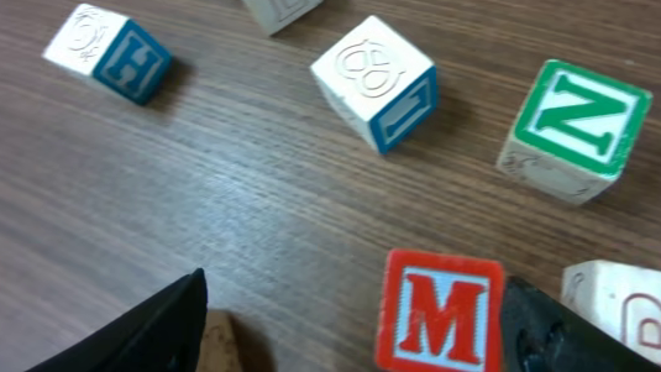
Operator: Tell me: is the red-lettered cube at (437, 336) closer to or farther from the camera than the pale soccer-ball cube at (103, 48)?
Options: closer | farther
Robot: closer
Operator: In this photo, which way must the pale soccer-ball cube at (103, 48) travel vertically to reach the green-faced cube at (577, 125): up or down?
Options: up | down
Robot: down
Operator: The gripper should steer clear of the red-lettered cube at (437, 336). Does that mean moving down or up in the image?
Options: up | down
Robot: up
